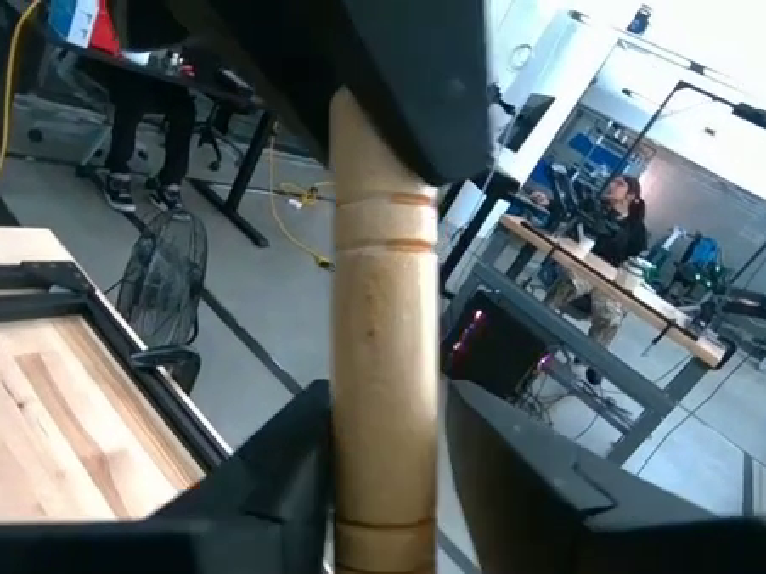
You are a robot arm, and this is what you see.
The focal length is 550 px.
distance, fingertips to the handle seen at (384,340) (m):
0.028
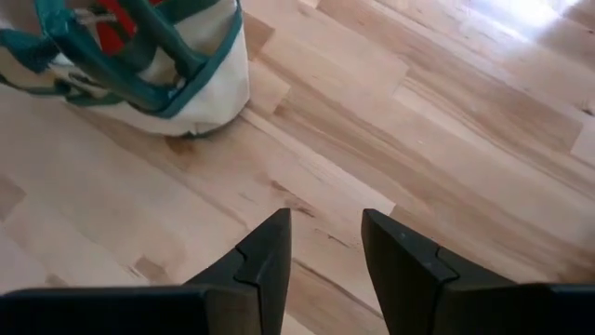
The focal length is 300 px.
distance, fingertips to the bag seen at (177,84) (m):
0.140
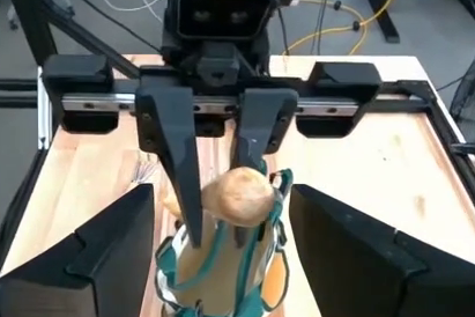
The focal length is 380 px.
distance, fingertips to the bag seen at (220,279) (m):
0.283
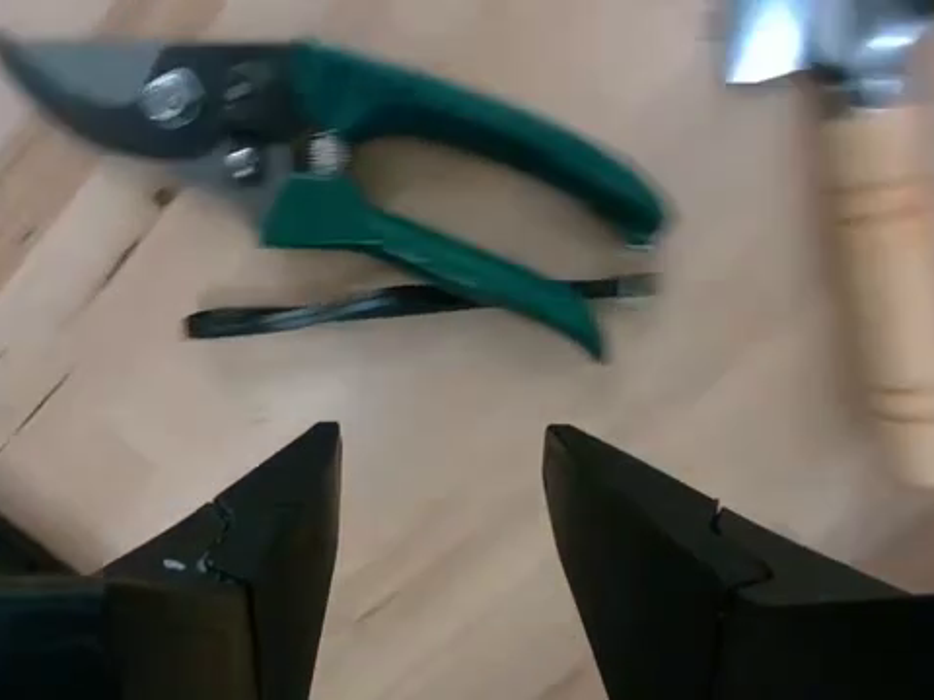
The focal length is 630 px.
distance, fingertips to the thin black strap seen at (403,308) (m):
0.064
